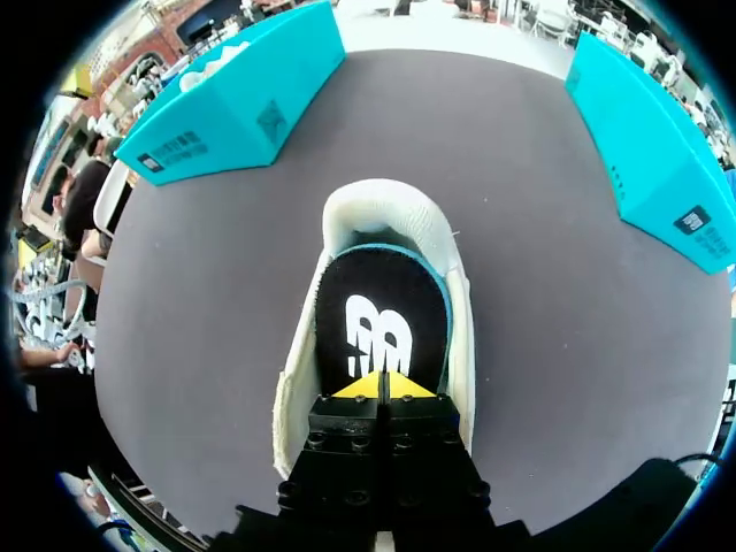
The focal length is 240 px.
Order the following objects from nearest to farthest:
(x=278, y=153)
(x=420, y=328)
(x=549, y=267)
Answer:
(x=420, y=328) < (x=549, y=267) < (x=278, y=153)

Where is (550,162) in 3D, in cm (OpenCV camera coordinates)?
(18.1, -13.1, 19.6)

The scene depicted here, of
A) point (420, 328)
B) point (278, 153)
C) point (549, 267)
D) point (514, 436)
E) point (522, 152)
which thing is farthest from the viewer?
point (278, 153)

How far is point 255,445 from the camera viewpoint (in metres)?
0.166

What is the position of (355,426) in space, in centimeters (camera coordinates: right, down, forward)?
(-0.9, 4.6, 6.7)

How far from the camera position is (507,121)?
21.6 cm

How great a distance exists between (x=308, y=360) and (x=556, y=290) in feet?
0.627

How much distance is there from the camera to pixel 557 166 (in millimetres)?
194

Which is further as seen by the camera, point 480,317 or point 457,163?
point 457,163

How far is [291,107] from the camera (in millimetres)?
229

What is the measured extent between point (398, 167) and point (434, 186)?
4.1 centimetres

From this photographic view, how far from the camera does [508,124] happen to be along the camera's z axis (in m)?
0.214

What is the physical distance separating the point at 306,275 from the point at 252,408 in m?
0.135

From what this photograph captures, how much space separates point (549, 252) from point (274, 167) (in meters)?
0.299

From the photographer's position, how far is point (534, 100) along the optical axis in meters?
0.224

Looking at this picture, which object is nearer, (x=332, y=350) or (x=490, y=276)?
(x=332, y=350)

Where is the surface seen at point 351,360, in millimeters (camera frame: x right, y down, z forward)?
(-15, 34, 102)

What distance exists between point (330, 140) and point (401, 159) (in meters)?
0.090

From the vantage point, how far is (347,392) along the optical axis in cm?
8.4

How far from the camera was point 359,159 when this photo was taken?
22.2 centimetres

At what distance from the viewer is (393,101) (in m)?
0.242

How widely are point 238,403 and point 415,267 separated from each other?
0.212 metres

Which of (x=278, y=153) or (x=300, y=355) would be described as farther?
(x=278, y=153)
